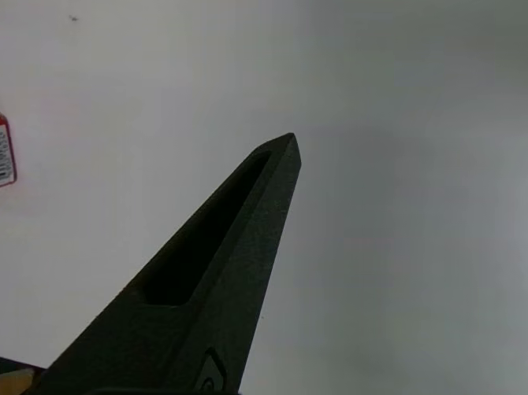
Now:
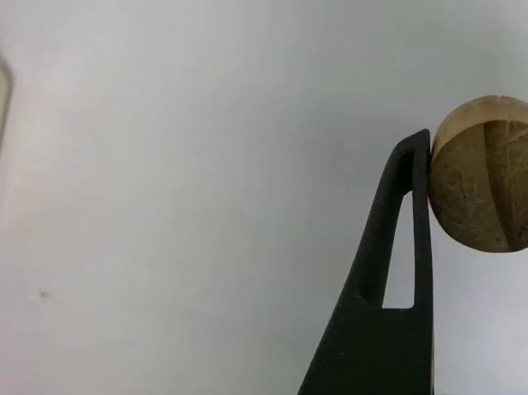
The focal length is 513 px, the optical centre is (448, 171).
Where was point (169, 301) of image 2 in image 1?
[199, 23]
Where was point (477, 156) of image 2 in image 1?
moved
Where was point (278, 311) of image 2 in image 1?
[317, 29]
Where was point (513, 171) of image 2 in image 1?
moved
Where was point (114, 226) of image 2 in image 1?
out of view
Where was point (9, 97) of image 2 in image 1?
out of view
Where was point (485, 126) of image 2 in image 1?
moved
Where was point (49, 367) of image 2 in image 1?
[90, 100]
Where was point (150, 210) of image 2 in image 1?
out of view
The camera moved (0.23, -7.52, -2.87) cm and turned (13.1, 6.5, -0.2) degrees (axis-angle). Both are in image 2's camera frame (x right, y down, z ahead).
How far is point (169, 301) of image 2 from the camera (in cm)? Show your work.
Same point in image 1: (199, 23)
Lens distortion: small
Without the rotation = (199, 23) rotated by (-13.1, -6.5, 0.2) degrees = (135, 138)
Parallax in y = 138 - 301 = -163 px
Pixels from centre = 138 - 171 = -33 px
Depth = (focal length * move down - pixels from centre * move ahead) / parallax = (513 * (-7.52) - (-33) * (-2.87)) / (-163) = (-3857.76 - 94.71) / (-163) = -3952.47 / (-163) = 24.2 cm
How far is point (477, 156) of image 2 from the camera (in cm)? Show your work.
Same point in image 1: it moved, so can't triangulate
Depth by eye ~ 11.3 cm
